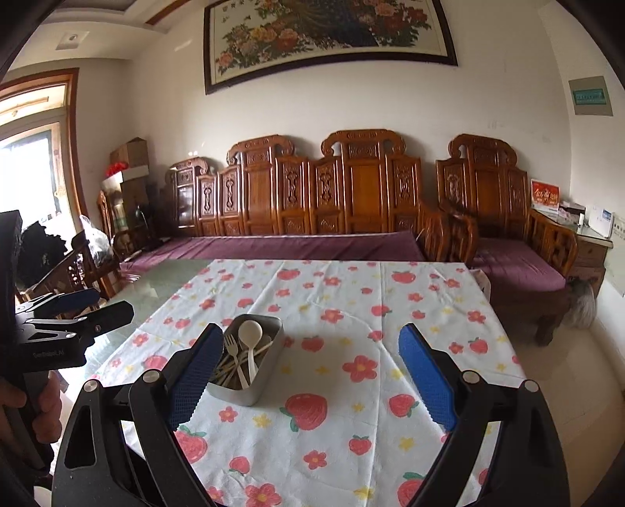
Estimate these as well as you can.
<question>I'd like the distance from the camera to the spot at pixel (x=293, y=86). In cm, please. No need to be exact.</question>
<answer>about 129 cm</answer>
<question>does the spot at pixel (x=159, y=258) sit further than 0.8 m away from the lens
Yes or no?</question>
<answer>yes</answer>
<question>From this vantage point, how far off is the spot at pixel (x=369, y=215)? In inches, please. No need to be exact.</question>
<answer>about 56 in</answer>
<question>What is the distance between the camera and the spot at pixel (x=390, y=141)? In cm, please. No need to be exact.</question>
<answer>about 127 cm</answer>
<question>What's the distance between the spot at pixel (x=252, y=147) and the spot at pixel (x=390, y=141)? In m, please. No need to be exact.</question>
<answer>about 0.92 m</answer>
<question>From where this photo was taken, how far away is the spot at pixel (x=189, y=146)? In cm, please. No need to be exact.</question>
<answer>about 164 cm</answer>
